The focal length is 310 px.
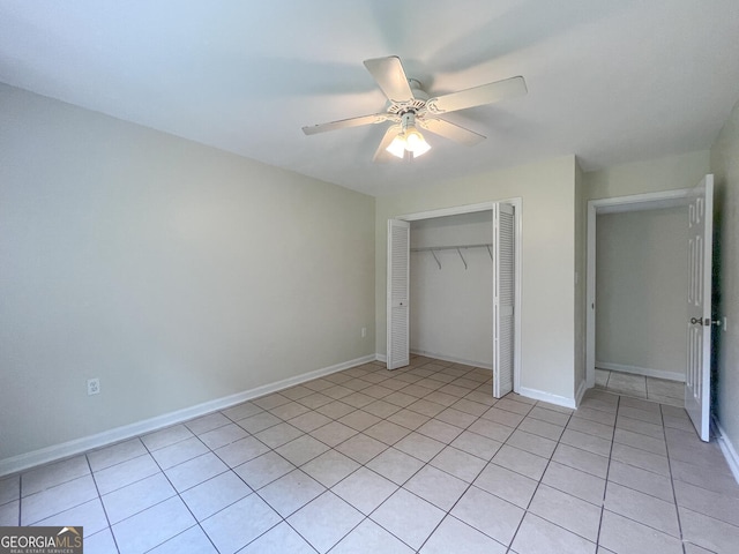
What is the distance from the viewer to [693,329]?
2.75 metres

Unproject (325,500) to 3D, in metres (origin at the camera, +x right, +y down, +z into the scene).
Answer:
(-0.26, 1.30, 1.80)

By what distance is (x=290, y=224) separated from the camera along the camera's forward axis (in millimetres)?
3598

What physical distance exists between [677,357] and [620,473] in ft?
9.03

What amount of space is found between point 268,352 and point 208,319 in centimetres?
76

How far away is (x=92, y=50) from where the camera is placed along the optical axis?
1.66 meters

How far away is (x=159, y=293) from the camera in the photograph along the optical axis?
8.64ft

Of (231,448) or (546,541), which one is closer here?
(546,541)

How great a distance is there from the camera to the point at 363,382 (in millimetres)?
3730

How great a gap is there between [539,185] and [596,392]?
235cm

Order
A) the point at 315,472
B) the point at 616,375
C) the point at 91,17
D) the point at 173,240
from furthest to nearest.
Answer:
the point at 616,375
the point at 173,240
the point at 315,472
the point at 91,17

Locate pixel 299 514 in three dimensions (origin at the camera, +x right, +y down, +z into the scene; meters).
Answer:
(-0.38, 1.30, 1.70)

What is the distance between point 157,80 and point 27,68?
71 centimetres

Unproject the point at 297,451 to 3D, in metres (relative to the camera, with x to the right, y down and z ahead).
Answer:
(-0.53, 1.29, 2.29)

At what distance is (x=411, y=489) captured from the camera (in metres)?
1.89

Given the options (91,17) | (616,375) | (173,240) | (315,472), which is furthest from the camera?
(616,375)

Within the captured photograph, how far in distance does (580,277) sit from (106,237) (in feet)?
14.3

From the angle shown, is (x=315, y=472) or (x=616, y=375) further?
(x=616, y=375)

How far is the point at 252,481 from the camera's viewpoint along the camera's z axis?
1.97 meters

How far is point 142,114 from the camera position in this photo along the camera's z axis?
2354mm

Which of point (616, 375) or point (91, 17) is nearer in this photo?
point (91, 17)

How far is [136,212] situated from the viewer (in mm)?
2504

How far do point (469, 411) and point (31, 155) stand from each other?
3.94 m
